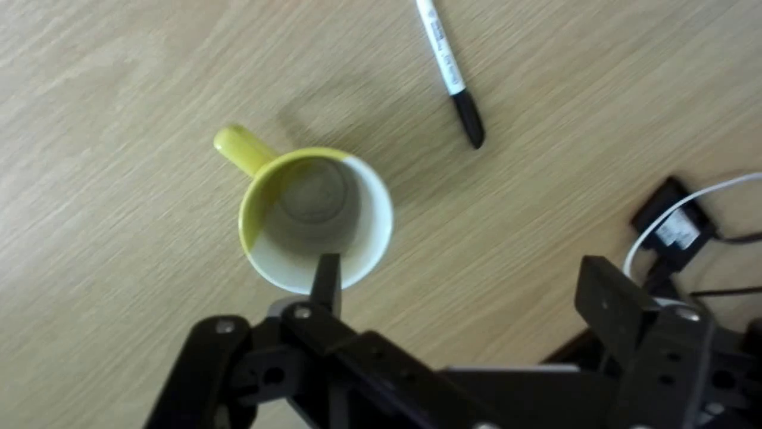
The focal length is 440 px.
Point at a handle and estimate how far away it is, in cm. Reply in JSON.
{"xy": [241, 148], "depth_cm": 28.7}
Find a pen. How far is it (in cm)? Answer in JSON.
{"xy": [461, 97], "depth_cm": 36.7}
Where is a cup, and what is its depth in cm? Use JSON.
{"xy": [316, 210], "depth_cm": 38.2}
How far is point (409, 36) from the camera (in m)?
0.35
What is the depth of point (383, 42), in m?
0.35
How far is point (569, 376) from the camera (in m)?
0.10
